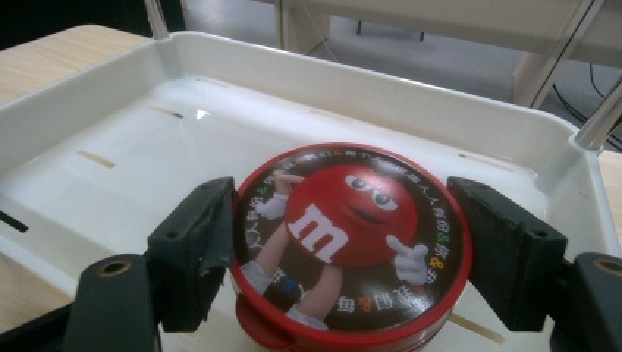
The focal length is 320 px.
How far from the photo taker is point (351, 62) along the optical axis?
1.766 meters

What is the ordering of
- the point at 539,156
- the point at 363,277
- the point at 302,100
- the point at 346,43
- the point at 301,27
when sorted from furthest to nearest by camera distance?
the point at 346,43, the point at 301,27, the point at 302,100, the point at 539,156, the point at 363,277

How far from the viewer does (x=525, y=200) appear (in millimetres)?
198

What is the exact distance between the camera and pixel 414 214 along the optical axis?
0.285 feet

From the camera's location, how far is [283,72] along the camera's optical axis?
0.262 m

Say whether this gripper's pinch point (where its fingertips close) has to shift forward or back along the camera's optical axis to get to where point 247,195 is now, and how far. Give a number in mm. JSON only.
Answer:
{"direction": "back", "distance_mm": 22}

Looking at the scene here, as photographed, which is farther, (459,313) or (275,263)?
(459,313)

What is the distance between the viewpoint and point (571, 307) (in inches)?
2.42

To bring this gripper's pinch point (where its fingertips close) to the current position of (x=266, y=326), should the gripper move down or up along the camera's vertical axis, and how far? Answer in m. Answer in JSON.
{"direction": "down", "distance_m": 0.027}

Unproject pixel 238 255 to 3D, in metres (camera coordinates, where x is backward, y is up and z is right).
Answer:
(-0.078, -0.020, -0.018)

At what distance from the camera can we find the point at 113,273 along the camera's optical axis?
60 millimetres

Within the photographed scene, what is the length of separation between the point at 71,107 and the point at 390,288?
24.6cm

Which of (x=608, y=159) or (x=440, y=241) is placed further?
(x=608, y=159)

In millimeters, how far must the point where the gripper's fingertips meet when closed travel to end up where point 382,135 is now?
145

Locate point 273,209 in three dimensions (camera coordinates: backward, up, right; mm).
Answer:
(-87, -9, -10)

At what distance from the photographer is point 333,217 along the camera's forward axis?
0.085 meters

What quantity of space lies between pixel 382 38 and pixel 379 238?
7.137 ft

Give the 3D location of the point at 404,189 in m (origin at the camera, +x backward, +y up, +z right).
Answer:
(-0.093, -0.004, 0.027)

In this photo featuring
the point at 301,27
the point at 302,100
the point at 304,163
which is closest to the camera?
the point at 304,163

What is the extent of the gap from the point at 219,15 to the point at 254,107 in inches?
90.63

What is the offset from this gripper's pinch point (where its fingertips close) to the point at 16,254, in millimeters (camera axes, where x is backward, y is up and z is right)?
(-5, -23, -117)

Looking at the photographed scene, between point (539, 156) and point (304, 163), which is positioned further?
point (539, 156)

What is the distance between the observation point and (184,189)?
198 millimetres

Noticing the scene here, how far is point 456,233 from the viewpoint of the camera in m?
0.084

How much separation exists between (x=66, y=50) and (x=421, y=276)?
0.529 m

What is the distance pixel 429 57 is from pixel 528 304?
2027mm
